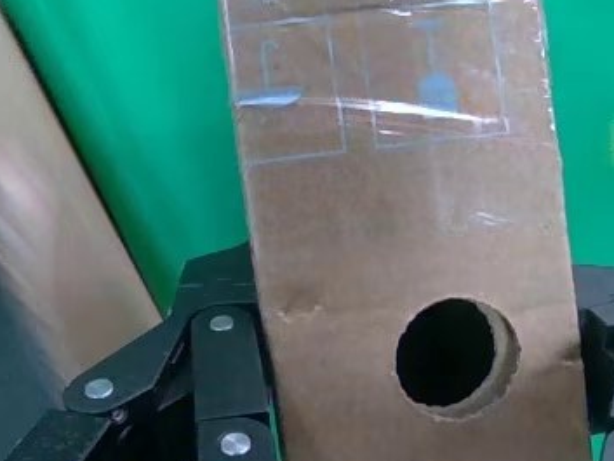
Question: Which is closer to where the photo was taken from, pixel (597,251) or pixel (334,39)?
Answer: pixel (334,39)

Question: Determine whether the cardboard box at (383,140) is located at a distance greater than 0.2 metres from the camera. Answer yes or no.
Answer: no

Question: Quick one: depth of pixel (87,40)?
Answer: ~0.404 metres

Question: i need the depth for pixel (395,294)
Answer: ~0.125 metres

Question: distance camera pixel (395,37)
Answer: ~0.121 metres

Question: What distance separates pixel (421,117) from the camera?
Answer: ~0.122 metres

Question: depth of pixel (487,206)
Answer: ~0.124 metres

